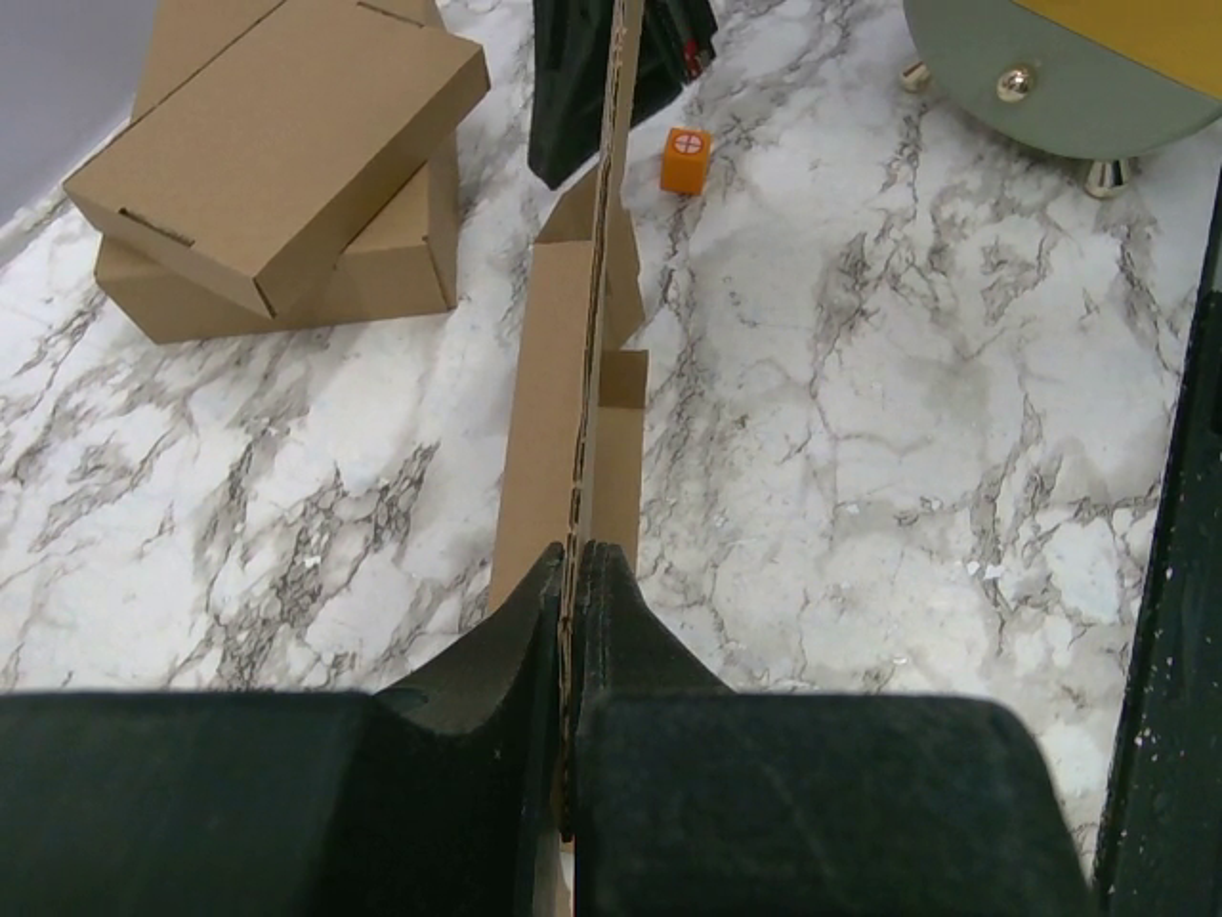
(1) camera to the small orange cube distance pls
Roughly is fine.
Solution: about 48 cm
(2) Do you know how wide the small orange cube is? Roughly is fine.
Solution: about 3 cm
